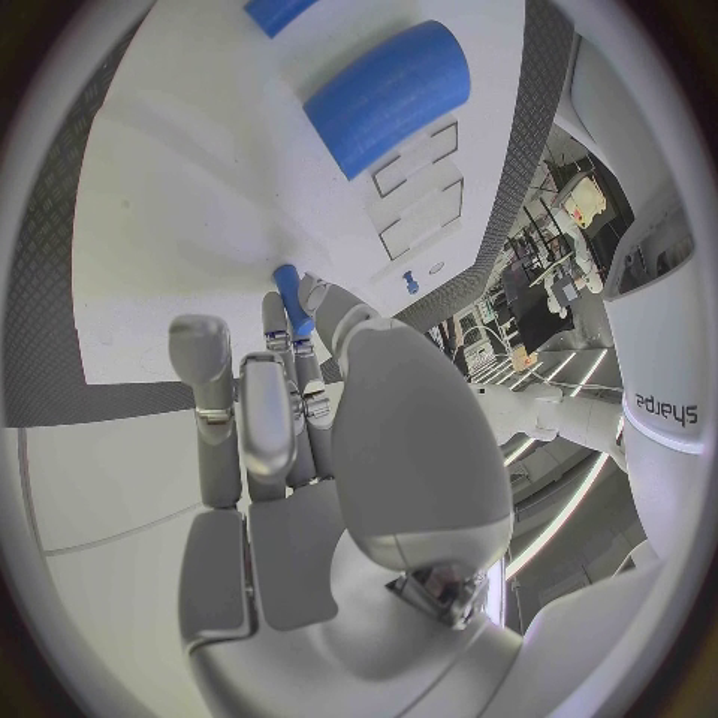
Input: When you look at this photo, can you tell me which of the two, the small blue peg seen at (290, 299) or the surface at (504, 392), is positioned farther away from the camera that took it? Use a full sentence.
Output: Measured from the camera, the farther of the small blue peg seen at (290, 299) and the surface at (504, 392) is the surface at (504, 392).
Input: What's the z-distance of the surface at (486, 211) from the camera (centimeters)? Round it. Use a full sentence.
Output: In camera coordinates, the surface at (486, 211) has a depth of 18 centimeters.
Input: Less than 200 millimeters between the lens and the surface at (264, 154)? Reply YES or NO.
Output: YES
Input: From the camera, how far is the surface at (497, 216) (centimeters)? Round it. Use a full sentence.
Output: The surface at (497, 216) sits 19 centimeters from the camera.
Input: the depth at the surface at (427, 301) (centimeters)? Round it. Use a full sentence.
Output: The surface at (427, 301) has a depth from the camera of 38 centimeters.
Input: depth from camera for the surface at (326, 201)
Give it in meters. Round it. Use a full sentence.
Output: The surface at (326, 201) is at a depth of 0.11 meters.
